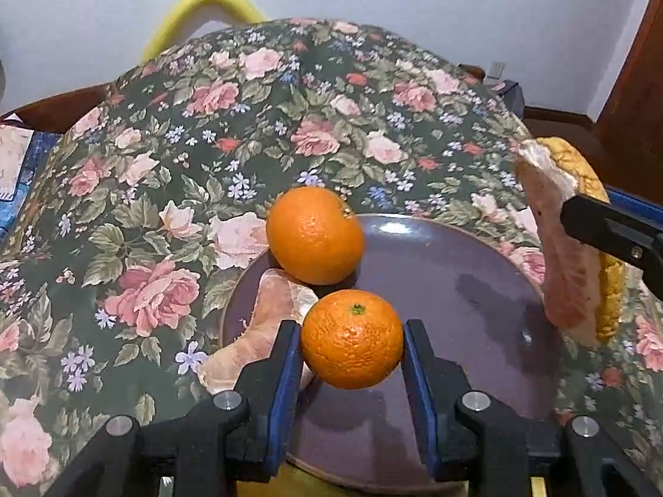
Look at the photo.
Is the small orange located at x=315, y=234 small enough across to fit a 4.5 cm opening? no
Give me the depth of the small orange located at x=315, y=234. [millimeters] 203
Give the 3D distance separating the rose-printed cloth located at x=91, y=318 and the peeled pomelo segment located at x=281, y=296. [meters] 0.120
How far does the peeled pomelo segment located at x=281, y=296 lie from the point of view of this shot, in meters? 0.208
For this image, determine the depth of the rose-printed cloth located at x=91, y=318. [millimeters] 175
